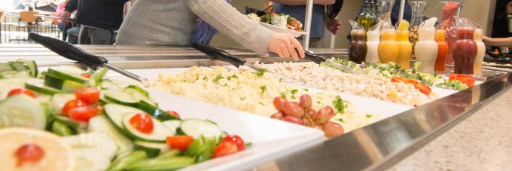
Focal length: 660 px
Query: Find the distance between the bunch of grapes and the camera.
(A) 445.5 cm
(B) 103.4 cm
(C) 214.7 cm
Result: B
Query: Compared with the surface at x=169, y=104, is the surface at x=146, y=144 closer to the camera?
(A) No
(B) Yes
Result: B
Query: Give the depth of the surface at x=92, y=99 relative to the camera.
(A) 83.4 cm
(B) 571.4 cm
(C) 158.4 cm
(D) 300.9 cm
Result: A
